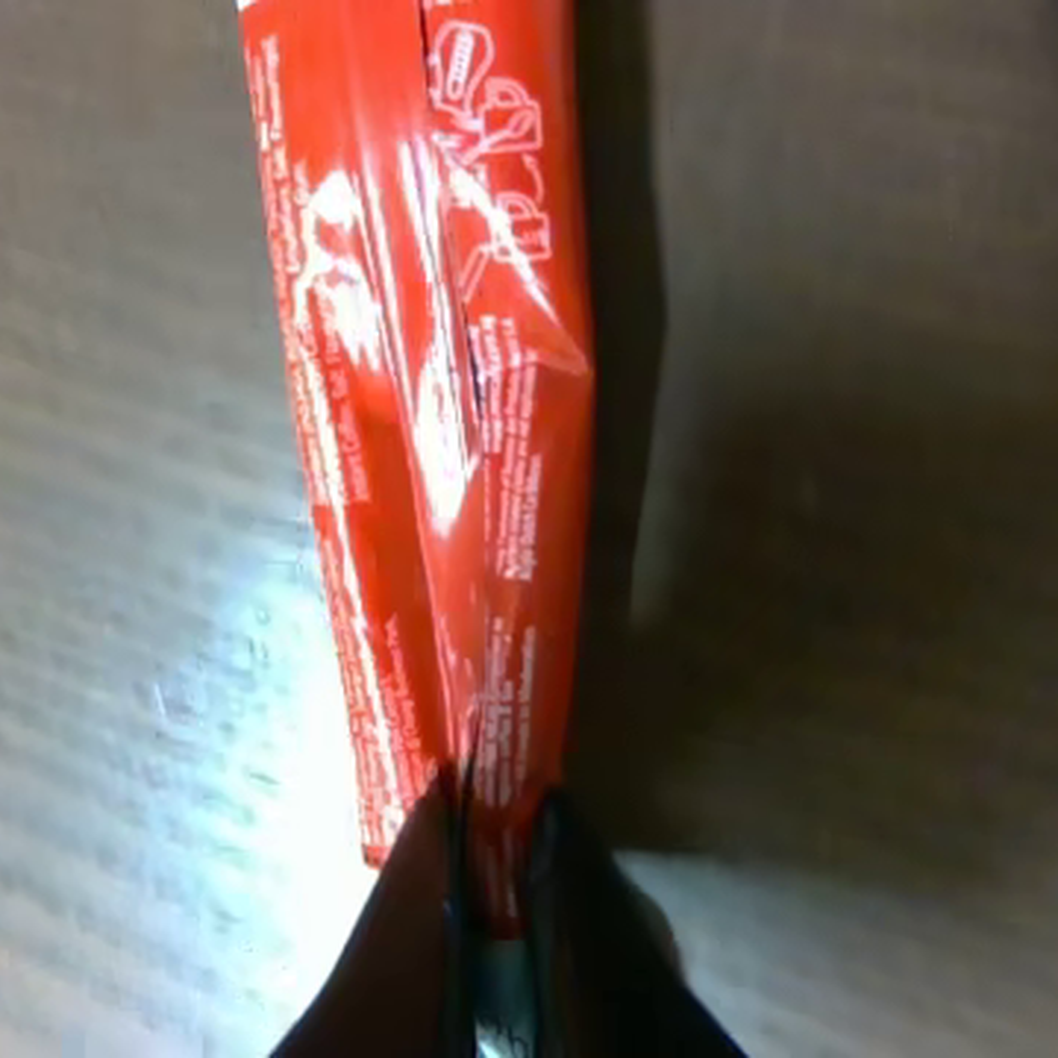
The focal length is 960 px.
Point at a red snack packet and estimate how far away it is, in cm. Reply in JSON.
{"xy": [409, 89], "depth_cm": 8.3}
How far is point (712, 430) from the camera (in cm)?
9.0
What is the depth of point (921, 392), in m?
0.086
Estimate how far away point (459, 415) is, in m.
0.086
